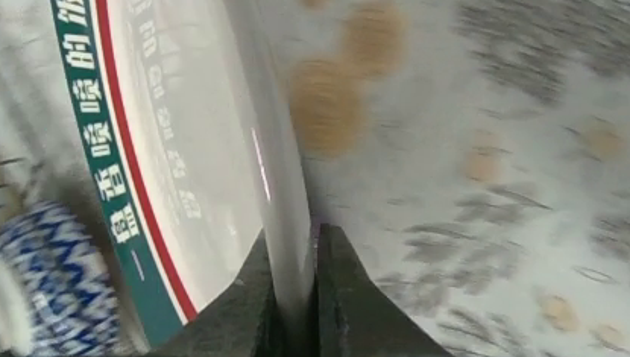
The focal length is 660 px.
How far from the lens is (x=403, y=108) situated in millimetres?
267

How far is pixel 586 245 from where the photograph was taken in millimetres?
233

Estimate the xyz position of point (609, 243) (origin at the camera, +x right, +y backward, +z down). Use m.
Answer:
(0.102, -0.228, 0.022)

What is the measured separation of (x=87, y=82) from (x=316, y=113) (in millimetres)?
100

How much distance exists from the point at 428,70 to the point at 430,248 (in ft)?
0.244

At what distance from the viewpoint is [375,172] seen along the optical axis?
0.285 meters

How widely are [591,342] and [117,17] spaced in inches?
8.07

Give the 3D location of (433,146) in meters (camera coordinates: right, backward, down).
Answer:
(0.047, -0.262, -0.013)

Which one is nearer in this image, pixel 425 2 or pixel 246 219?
pixel 246 219

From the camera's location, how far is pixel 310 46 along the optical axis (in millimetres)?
289

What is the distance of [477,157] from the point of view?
0.251 m

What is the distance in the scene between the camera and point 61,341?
15.80 inches

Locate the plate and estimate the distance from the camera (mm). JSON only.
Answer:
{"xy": [176, 78], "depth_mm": 203}

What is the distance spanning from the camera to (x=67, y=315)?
0.397 m

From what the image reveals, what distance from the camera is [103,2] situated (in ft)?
0.732

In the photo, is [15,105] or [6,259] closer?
[6,259]

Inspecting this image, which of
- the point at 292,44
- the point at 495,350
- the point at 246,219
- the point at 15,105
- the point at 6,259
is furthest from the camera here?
the point at 15,105

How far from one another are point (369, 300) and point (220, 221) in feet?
0.362
